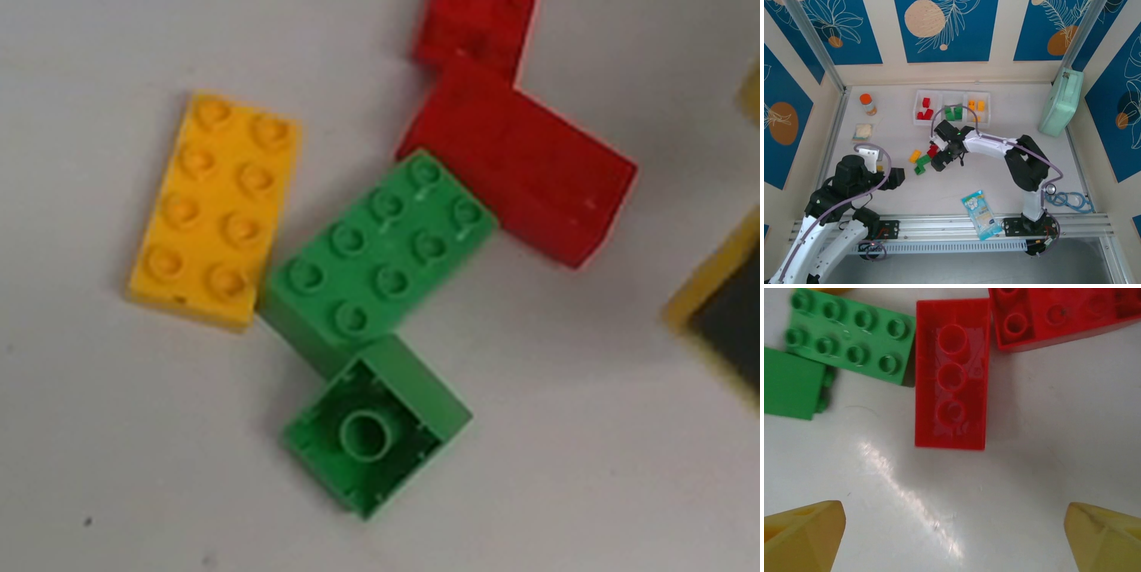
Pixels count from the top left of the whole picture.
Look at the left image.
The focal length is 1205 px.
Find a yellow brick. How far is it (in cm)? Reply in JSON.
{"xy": [218, 206], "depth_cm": 31.9}
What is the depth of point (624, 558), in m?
0.337
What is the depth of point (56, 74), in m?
0.327
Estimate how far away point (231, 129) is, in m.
0.328
